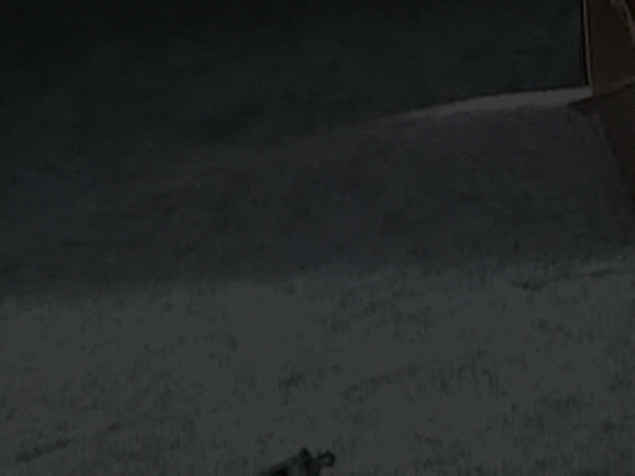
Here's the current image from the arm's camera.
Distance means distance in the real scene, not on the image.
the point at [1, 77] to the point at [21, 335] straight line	128 mm
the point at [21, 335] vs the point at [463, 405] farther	the point at [21, 335]
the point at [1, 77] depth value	364 mm
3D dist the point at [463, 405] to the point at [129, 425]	80 mm
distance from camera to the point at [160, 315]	268 mm
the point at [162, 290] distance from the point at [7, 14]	171 mm
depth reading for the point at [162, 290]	275 mm
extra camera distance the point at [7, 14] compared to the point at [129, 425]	152 mm
